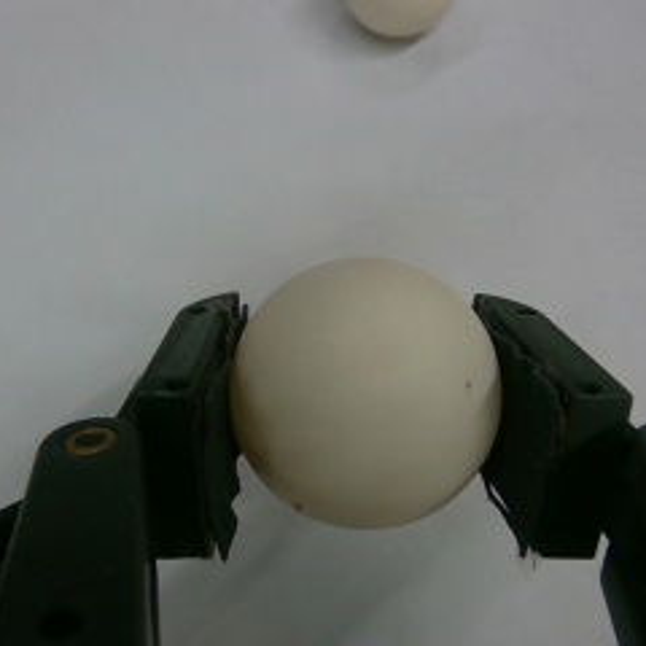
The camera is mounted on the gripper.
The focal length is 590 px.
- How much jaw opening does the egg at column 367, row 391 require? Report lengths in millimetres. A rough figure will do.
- 39mm.
